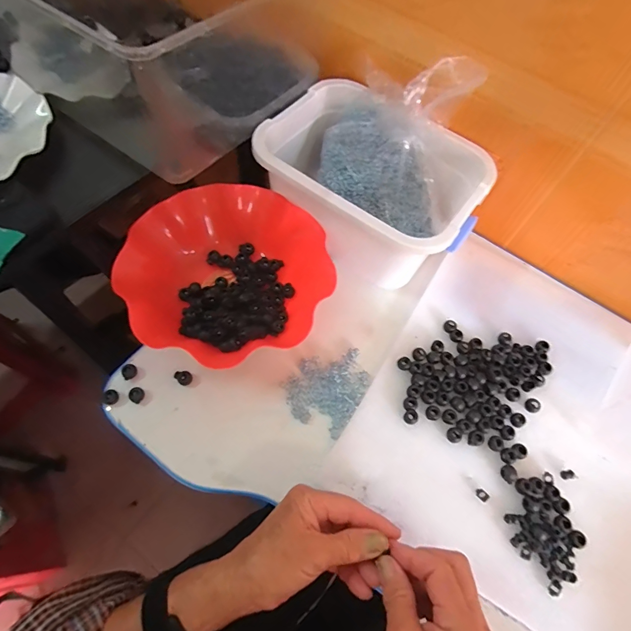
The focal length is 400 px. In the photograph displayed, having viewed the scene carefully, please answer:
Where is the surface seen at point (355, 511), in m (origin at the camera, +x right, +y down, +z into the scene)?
(0.034, 0.164, 0.334)

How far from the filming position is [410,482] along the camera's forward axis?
39.6cm

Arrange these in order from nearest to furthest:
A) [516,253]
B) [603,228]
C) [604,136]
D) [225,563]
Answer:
[225,563]
[604,136]
[603,228]
[516,253]

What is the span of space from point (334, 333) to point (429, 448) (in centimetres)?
16.5

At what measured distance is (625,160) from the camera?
401 millimetres

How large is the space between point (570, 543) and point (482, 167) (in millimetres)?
399

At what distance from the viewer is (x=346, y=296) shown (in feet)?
1.642

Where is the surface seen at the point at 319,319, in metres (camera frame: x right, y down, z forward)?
(0.005, 0.005, 0.484)

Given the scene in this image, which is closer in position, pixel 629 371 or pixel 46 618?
pixel 46 618

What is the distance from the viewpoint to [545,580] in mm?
363

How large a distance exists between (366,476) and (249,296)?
0.231 metres

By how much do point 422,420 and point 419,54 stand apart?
404 mm

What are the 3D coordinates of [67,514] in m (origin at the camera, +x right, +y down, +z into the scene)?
(-0.582, 0.468, 0.933)

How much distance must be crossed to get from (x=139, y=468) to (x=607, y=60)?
44.52 inches

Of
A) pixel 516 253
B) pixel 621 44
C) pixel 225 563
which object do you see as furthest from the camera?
pixel 516 253

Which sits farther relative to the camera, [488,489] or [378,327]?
[378,327]

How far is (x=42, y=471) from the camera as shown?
0.966 meters

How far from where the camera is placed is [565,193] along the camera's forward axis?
0.462 metres

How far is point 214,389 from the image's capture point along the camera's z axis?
1.437ft

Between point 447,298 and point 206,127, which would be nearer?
point 206,127

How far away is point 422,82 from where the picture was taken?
407mm

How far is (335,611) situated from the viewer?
475 mm

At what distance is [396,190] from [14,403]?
1014mm
